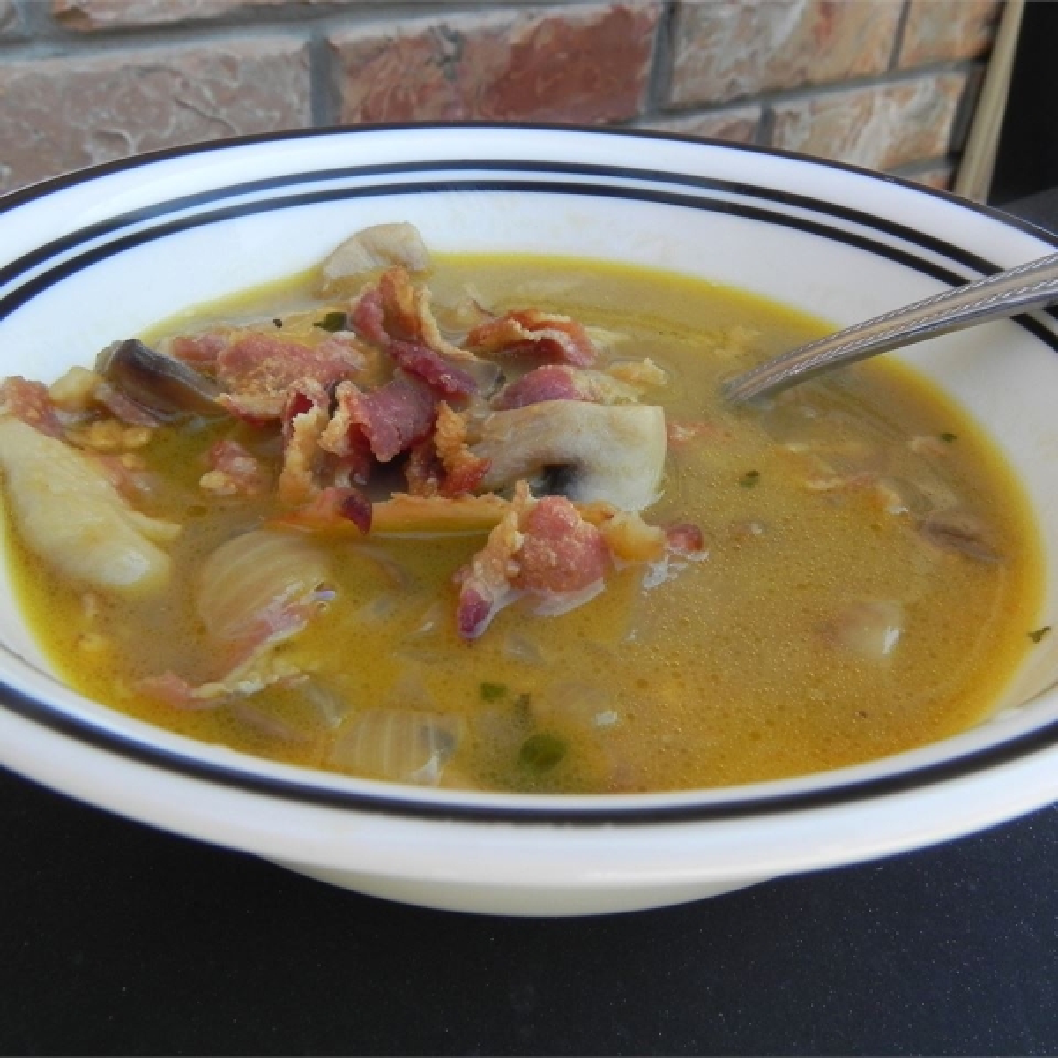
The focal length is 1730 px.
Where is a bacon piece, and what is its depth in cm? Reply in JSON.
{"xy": [533, 561], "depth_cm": 28.5}
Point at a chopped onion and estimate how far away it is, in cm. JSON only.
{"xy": [399, 745], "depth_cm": 26.2}
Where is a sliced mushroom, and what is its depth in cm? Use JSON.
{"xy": [579, 450], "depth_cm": 30.9}
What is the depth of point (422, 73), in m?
0.445
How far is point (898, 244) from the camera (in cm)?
35.4
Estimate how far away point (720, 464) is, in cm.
32.9
